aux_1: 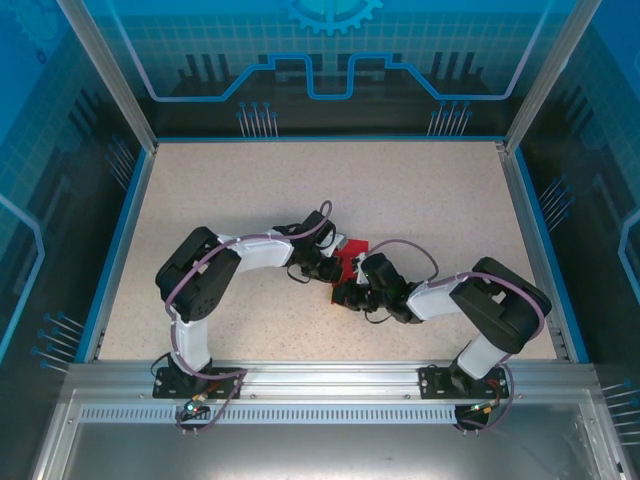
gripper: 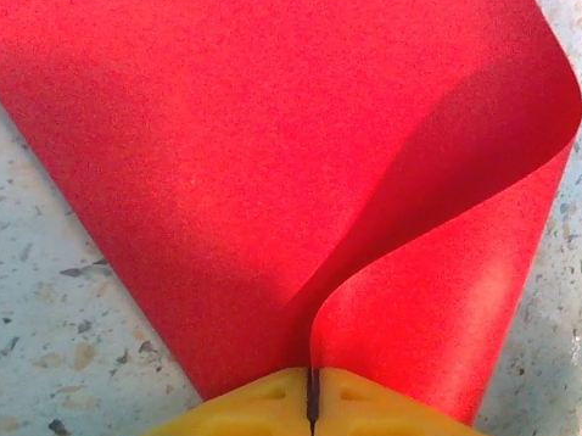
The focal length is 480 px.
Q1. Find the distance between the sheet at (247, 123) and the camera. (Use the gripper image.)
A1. 0.080 m

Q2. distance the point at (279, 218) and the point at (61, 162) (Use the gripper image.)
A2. 0.036 m

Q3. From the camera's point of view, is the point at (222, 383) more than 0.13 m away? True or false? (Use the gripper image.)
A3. False

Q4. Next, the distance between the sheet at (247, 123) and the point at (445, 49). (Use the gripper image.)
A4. 0.045 m

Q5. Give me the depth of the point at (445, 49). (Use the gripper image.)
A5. 0.095 m

